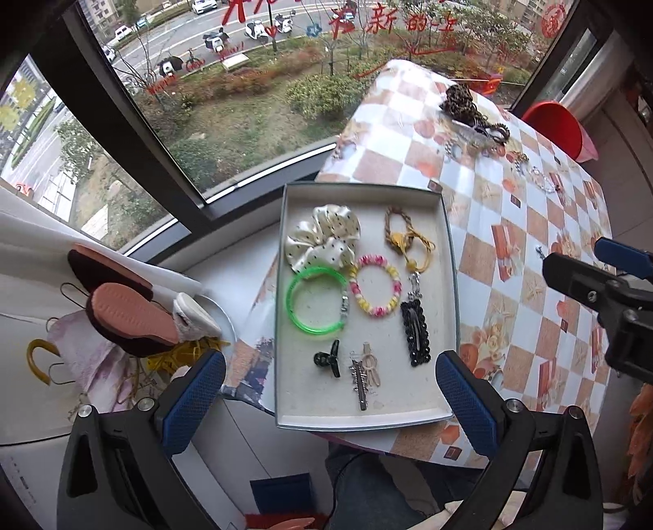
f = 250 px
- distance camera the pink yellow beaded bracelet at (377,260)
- ~30.6 cm.
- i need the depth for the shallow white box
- ~27.6 cm.
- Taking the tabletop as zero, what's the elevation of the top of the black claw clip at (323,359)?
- ~2.2 cm.
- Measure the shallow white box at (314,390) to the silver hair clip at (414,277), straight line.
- ~18.6 cm.
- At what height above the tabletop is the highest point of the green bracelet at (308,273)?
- ~2.5 cm.
